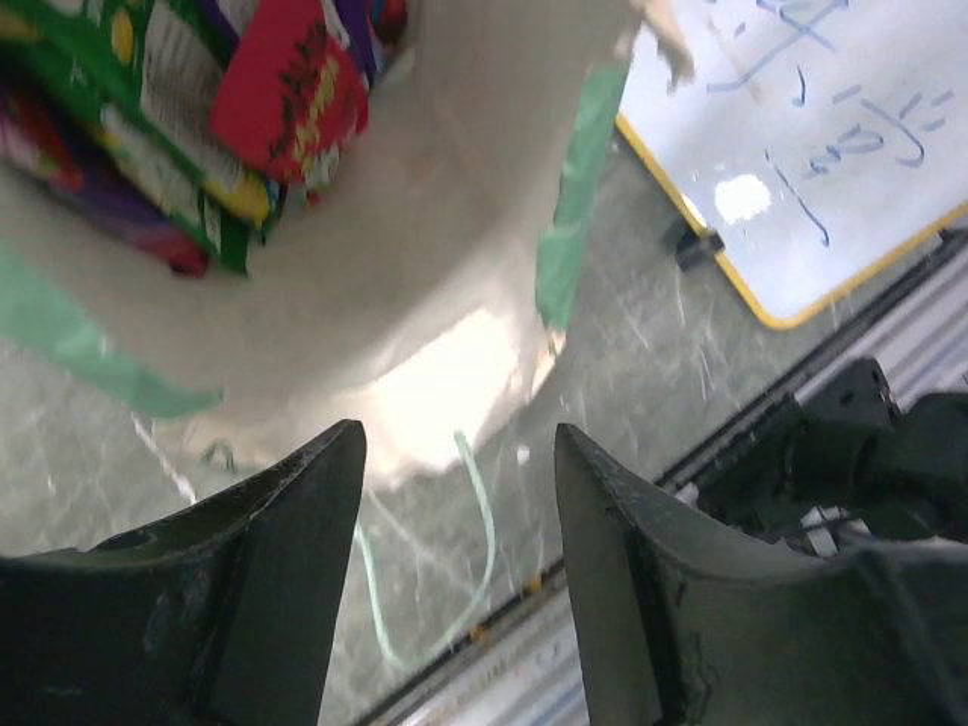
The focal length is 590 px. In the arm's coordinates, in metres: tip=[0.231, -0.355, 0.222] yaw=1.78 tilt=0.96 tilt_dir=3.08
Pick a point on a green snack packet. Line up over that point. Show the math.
Green snack packet: pixel (156, 59)
Going straight down, the gripper lands at: (391, 420)
Offset right in the picture ≈ -0.092 m
Offset up in the picture ≈ 0.135 m
Picture right, in the arm's axes = (cos(yaw), sin(yaw)) = (cos(1.78), sin(1.78)) = (-0.208, 0.978)
Picture up, in the arm's axes = (-sin(yaw), cos(yaw)) = (-0.978, -0.208)
Move = offset right × picture right + offset up × picture up = -0.092 × (-0.208, 0.978) + 0.135 × (-0.978, -0.208) = (-0.113, -0.118) m
New position = tip + move = (0.231, -0.355) + (-0.113, -0.118) = (0.118, -0.473) m
Distance to move = √((-0.113)² + (-0.118)²) = 0.163 m
Already lined up (within 0.02 m)? 0.163 ≥ 0.02, so no
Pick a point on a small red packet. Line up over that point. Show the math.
Small red packet: pixel (291, 99)
Going straight down, the gripper lands at: (391, 420)
Offset right in the picture ≈ -0.044 m
Offset up in the picture ≈ 0.137 m
Picture right, in the arm's axes = (cos(yaw), sin(yaw)) = (cos(1.78), sin(1.78)) = (-0.208, 0.978)
Picture up, in the arm's axes = (-sin(yaw), cos(yaw)) = (-0.978, -0.208)
Move = offset right × picture right + offset up × picture up = -0.044 × (-0.208, 0.978) + 0.137 × (-0.978, -0.208) = (-0.125, -0.072) m
New position = tip + move = (0.231, -0.355) + (-0.125, -0.072) = (0.106, -0.427) m
Distance to move = √((-0.125)² + (-0.072)²) = 0.144 m
Already lined up (within 0.02 m)? 0.144 ≥ 0.02, so no
